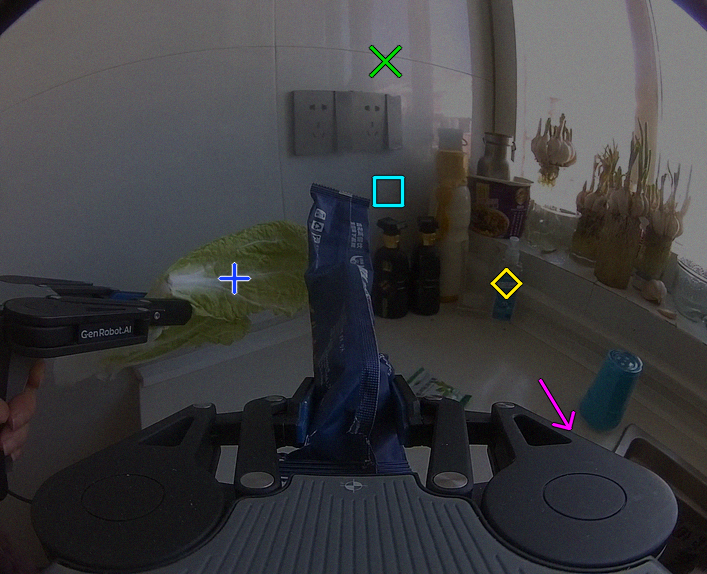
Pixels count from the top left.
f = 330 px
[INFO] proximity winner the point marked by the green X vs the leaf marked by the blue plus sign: The leaf marked by the blue plus sign.
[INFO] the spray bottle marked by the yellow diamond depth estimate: 18.8 inches.
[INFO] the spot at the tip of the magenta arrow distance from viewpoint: 12.3 inches.
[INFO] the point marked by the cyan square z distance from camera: 20.2 inches.
